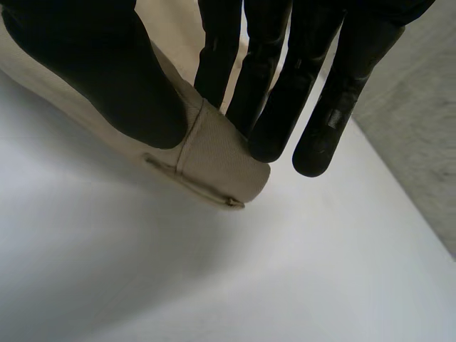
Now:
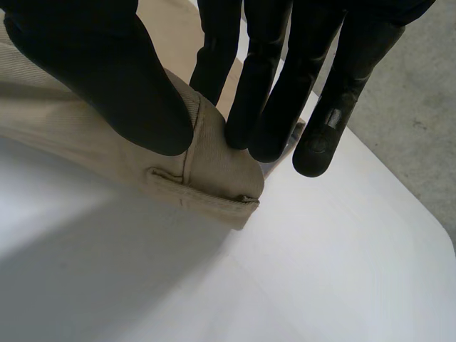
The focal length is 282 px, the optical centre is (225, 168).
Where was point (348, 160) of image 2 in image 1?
[443, 293]
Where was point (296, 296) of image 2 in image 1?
out of view
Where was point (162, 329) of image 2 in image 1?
out of view
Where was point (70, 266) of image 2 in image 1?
out of view
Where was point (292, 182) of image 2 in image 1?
[365, 309]
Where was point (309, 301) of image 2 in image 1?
out of view
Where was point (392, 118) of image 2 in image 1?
out of view
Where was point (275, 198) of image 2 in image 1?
[339, 327]
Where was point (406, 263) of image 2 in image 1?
out of view
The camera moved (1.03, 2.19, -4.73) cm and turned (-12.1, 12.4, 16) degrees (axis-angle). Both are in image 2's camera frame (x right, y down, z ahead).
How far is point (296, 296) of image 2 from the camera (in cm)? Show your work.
Same point in image 1: out of view, so can't triangulate
Depth by eye: about 24.2 cm
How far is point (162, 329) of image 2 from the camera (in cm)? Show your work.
Same point in image 1: out of view, so can't triangulate
Depth by eye: about 16.8 cm
